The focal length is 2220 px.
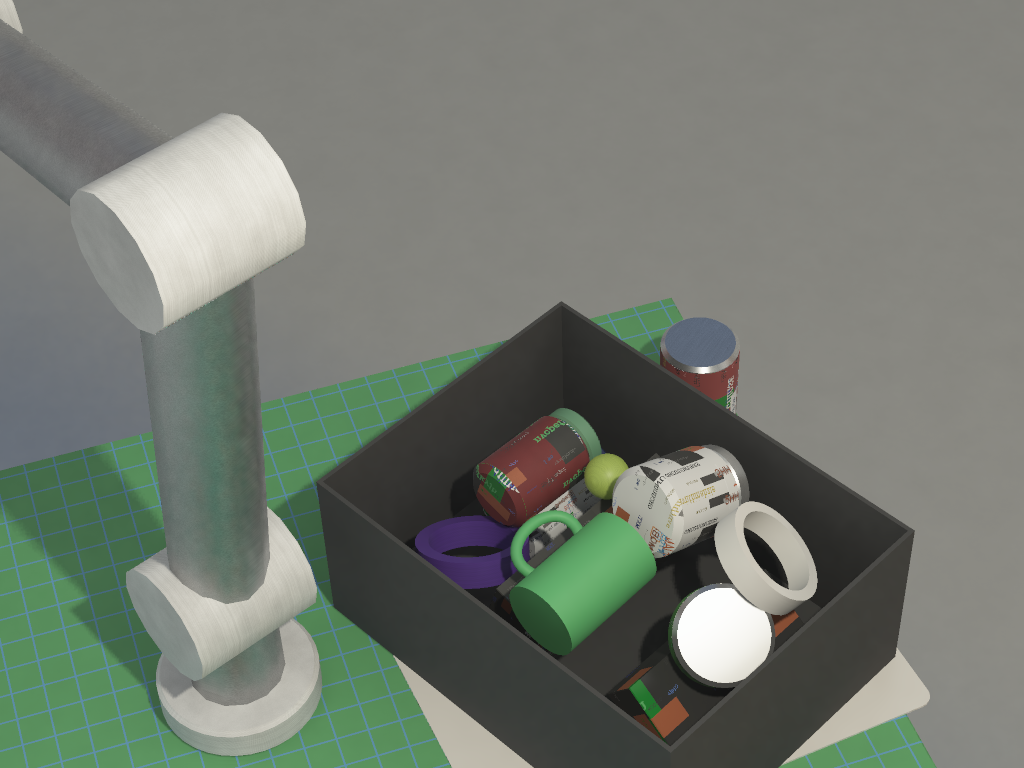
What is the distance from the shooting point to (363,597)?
193.4cm

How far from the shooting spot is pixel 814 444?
124.36 inches

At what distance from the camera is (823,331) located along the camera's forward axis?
10.882 ft

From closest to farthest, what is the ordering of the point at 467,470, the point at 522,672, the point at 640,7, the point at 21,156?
the point at 21,156
the point at 522,672
the point at 467,470
the point at 640,7

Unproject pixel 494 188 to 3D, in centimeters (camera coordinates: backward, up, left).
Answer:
(-356.6, 31.4, 2.8)

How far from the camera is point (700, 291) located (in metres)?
3.385

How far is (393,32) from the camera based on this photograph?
3.862 metres

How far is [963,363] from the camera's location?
3262 millimetres

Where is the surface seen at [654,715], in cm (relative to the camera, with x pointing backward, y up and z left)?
(-181.4, -27.1, -11.7)

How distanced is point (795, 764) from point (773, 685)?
0.454 feet

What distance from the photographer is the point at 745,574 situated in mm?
1793

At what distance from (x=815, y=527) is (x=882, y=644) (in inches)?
4.51

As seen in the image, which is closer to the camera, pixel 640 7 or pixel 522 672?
pixel 522 672

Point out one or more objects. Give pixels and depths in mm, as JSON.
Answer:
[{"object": "ball", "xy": [603, 474], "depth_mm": 1902}]

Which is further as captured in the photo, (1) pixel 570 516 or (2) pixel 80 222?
(1) pixel 570 516

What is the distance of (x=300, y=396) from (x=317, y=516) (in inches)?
6.23

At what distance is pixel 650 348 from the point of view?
2.215 meters

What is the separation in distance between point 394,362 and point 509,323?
188 millimetres
